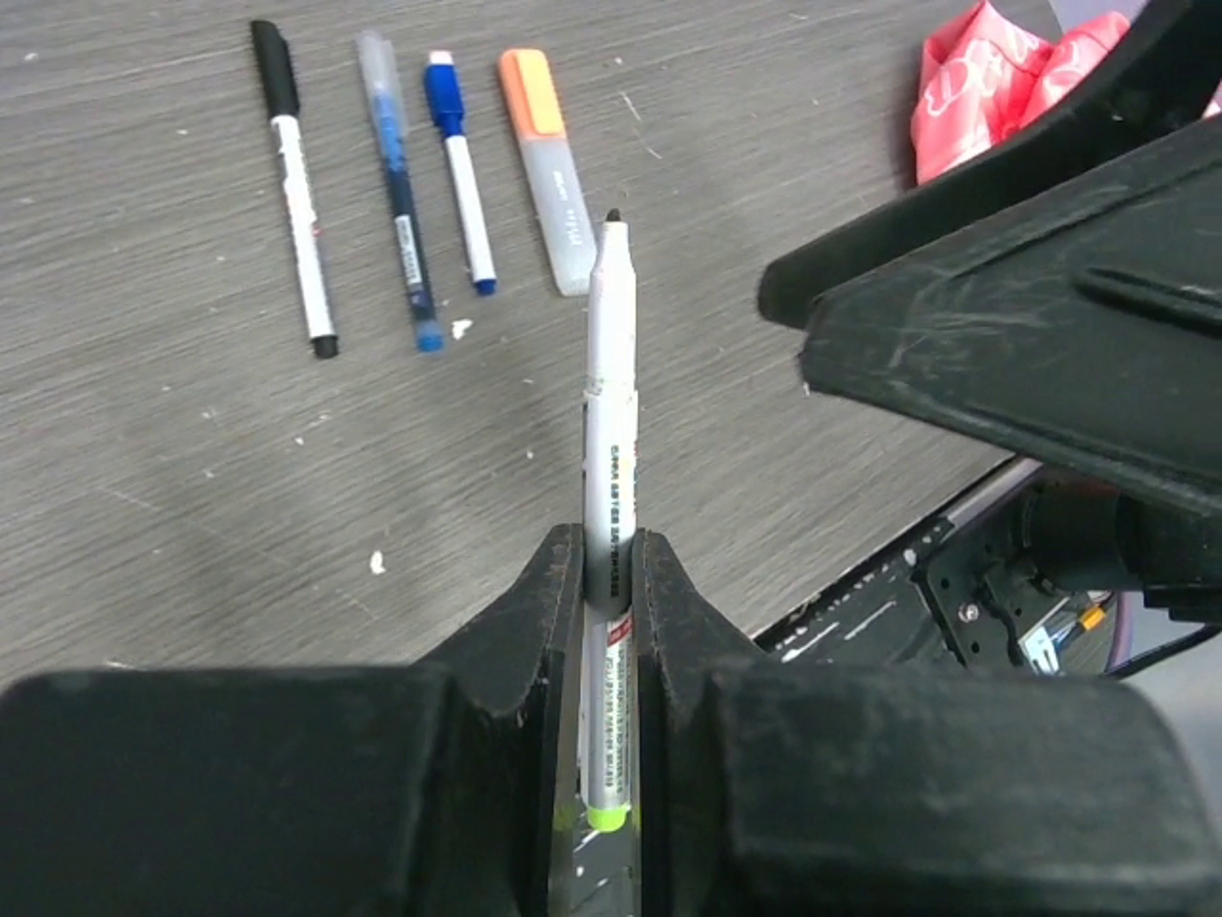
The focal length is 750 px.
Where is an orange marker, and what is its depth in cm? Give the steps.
Position in the image: (527, 85)
Edges: (518, 49), (584, 293)
Size in pixels = sqrt((584 - 518)**2 + (293 - 49)**2) = 253 px
Actual size ~ 11.5 cm
Depth = focal length * actual size / size in pixels = 750 * 11.5 / 253 = 34.1 cm
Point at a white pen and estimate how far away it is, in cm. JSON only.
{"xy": [613, 277], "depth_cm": 12.9}
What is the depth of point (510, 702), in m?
0.067
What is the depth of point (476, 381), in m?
0.328
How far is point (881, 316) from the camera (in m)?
0.099
